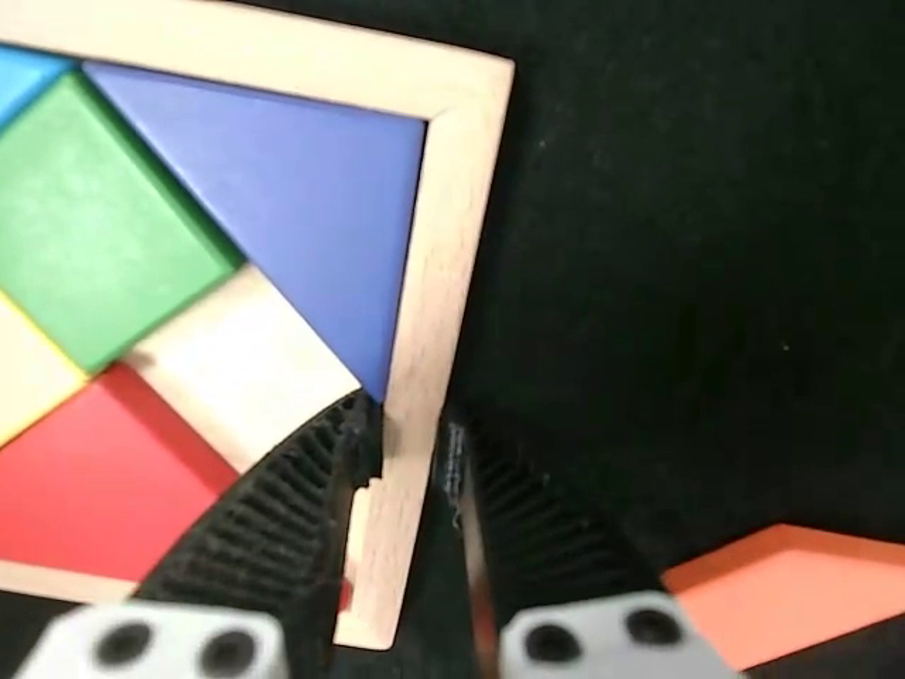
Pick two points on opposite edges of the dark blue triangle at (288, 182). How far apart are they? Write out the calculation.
Physical span ~ 3.1 cm
Edge pixels: (229, 235), (370, 110)
Span in the image = sqrt((370 - 229)**2 + (235 - 110)**2) = 188 px
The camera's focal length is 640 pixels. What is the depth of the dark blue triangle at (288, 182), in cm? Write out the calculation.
Distance from the camera = focal length * physical span / span in the image = 640 * 3.1 / 188 = 10.6 cm
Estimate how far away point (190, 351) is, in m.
0.12
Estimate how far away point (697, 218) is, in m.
0.10
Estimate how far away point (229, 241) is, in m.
0.11
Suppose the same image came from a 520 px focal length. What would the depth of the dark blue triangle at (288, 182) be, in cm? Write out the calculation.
Distance from the camera = focal length * physical span / span in the image = 520 * 3.1 / 188 = 8.6 cm
